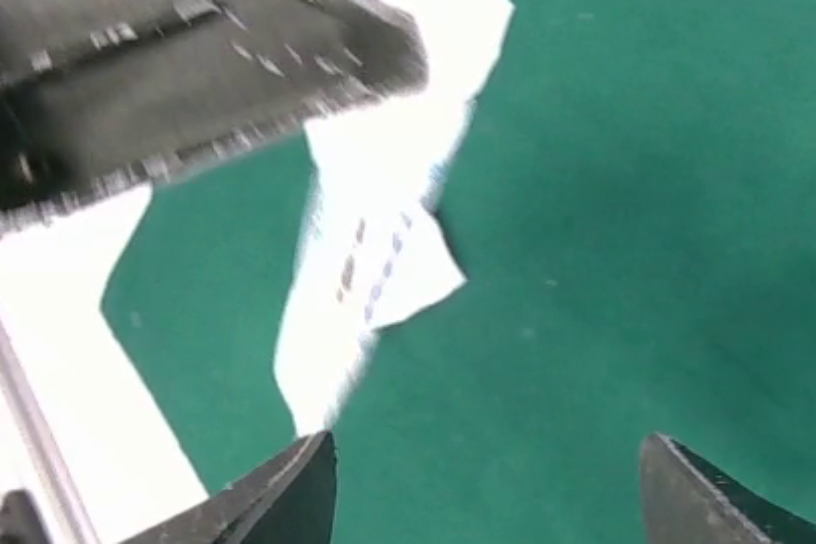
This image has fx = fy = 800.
is the green cloth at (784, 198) more right than the gripper fingers
yep
Robot self-check: advance 2 in in gripper direction; still short of the green cloth?
yep
